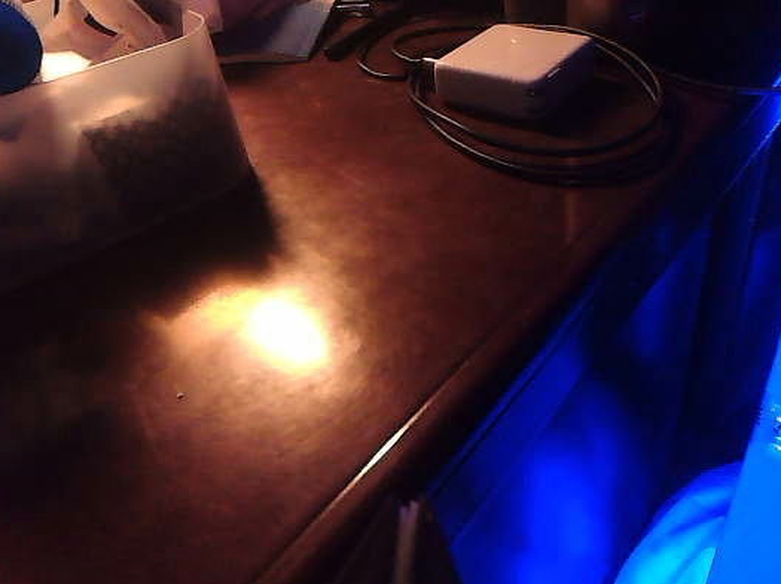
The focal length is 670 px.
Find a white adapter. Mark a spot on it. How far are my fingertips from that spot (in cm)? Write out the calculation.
Where the fingertips would meet: at (407, 510), depth ≈ 9.6 cm
White adapter: at (513, 72), depth ≈ 40.5 cm
Forward = object depth − fingertip depth = 40.5 − 9.6 = 30.9 cm
Right of the fingertips ≈ 3.5 cm
Down from the fingertips ≈ -14.2 cm
Straight-line distance = √(forward² + right² + down²) = √(30.9² + 3.5² + (-14.2)²) = 34.2 cm
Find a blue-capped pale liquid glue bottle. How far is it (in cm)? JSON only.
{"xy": [14, 48], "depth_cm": 27.8}
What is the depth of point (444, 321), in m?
0.27
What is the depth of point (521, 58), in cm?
42.1
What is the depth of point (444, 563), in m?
0.08
